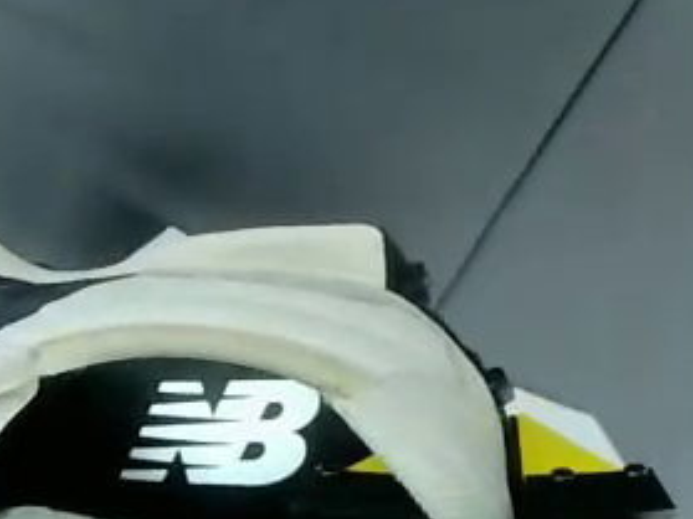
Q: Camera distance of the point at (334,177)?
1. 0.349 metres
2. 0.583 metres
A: 1.
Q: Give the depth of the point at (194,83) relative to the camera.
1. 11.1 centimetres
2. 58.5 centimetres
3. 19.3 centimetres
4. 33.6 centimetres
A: 4.
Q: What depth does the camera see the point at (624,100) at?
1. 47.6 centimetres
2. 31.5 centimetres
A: 2.
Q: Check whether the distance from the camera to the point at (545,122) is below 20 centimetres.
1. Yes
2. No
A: 2.
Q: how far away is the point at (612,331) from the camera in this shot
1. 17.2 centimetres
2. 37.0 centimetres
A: 2.
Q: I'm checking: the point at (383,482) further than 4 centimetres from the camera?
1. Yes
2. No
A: 1.
